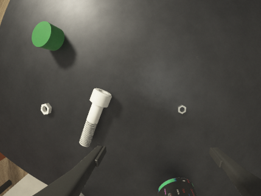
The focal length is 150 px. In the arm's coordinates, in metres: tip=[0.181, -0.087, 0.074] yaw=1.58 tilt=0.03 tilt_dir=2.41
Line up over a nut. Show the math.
Nut: pixel (184, 110)
Going straight down, the gripper lands at: (153, 118)
Offset right in the picture ≈ 0.050 m
Offset up in the picture ≈ 0.016 m
Picture right, in the arm's axes = (cos(yaw), sin(yaw)) = (cos(1.58), sin(1.58)) = (-0.009, 1.000)
Picture up, in the arm's axes = (-sin(yaw), cos(yaw)) = (-1.000, -0.009)
Move = offset right × picture right + offset up × picture up = 0.050 × (-0.009, 1.000) + 0.016 × (-1.000, -0.009) = (-0.016, 0.050) m
New position = tip + move = (0.181, -0.087) + (-0.016, 0.050) = (0.165, -0.037) m
Distance to move = √((-0.016)² + 0.050²) = 0.052 m
Lined up before the move (within 0.02 m)? 0.052 ≥ 0.02, so no
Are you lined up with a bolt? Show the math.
Bolt: pixel (94, 114)
Going straight down, the gripper lands at: (153, 118)
Offset right in the picture ≈ -0.092 m
Offset up in the picture ≈ 0.009 m
Picture right, in the arm's axes = (cos(yaw), sin(yaw)) = (cos(1.58), sin(1.58)) = (-0.009, 1.000)
Picture up, in the arm's axes = (-sin(yaw), cos(yaw)) = (-1.000, -0.009)
Move = offset right × picture right + offset up × picture up = -0.092 × (-0.009, 1.000) + 0.009 × (-1.000, -0.009) = (-0.008, -0.092) m
New position = tip + move = (0.181, -0.087) + (-0.008, -0.092) = (0.173, -0.179) m
Distance to move = √((-0.008)² + (-0.092)²) = 0.092 m
Lined up (within 0.02 m)? 0.092 ≥ 0.02, so no
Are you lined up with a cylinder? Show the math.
Cylinder: pixel (47, 36)
Going straight down, the gripper lands at: (153, 118)
Offset right in the picture ≈ -0.171 m
Offset up in the picture ≈ 0.130 m
Picture right, in the arm's axes = (cos(yaw), sin(yaw)) = (cos(1.58), sin(1.58)) = (-0.009, 1.000)
Picture up, in the arm's axes = (-sin(yaw), cos(yaw)) = (-1.000, -0.009)
Move = offset right × picture right + offset up × picture up = -0.171 × (-0.009, 1.000) + 0.130 × (-1.000, -0.009) = (-0.128, -0.172) m
New position = tip + move = (0.181, -0.087) + (-0.128, -0.172) = (0.053, -0.259) m
Distance to move = √((-0.128)² + (-0.172)²) = 0.214 m
Lined up (within 0.02 m)? 0.214 ≥ 0.02, so no
